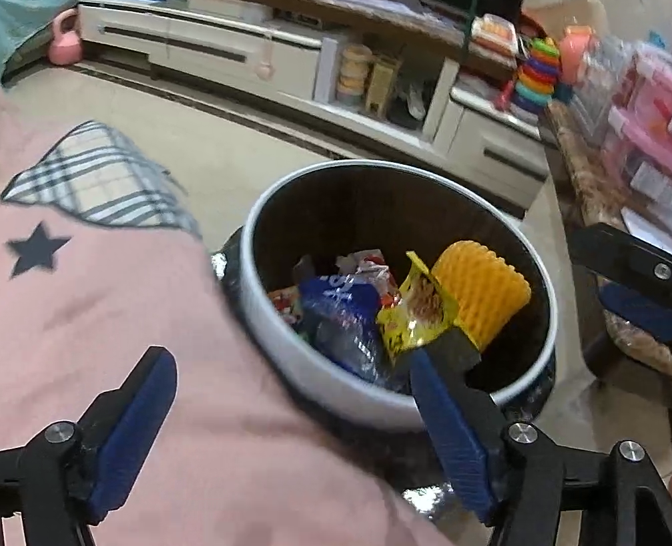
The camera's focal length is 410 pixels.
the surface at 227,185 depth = 41.7 inches
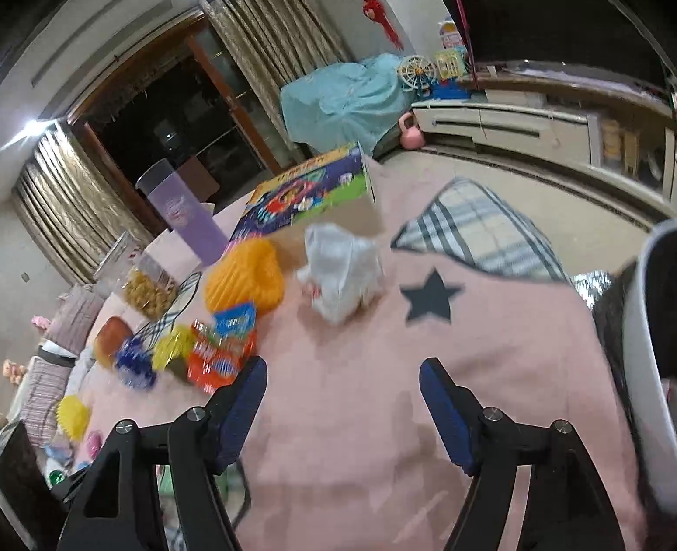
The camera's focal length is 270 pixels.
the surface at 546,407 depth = 3.5 inches
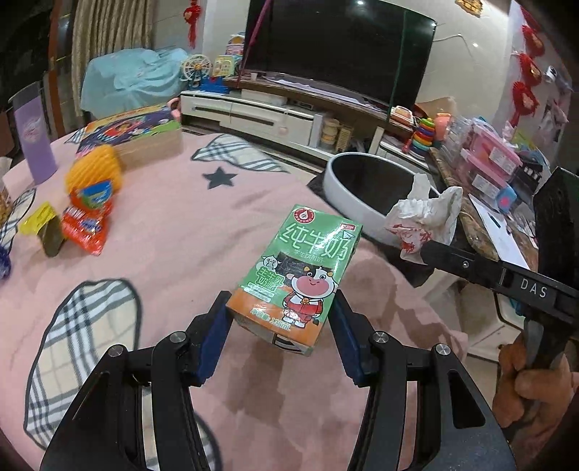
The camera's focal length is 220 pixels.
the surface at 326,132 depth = 47.8 inches
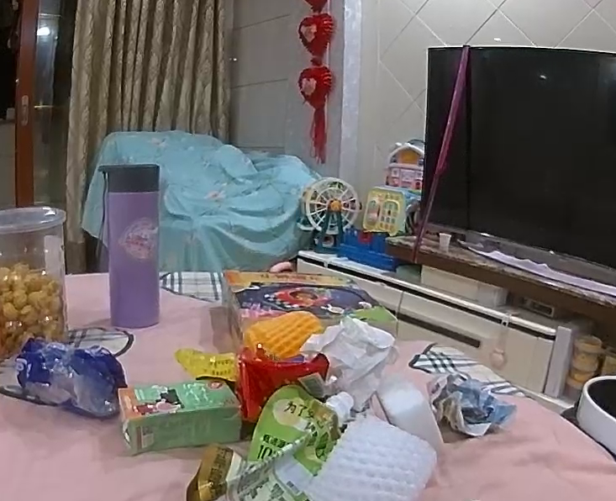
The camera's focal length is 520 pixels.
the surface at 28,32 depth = 92.5 inches
